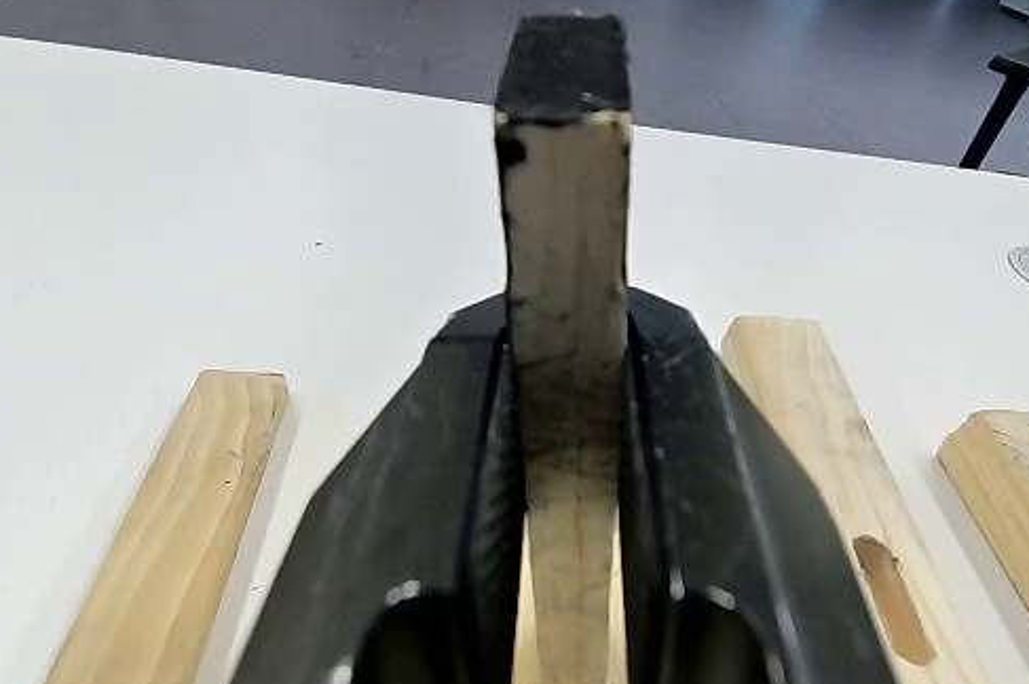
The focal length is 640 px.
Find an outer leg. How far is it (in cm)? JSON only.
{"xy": [560, 138], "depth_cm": 5.8}
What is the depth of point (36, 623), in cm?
12.3
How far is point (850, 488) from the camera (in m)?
0.15
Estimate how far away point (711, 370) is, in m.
0.07
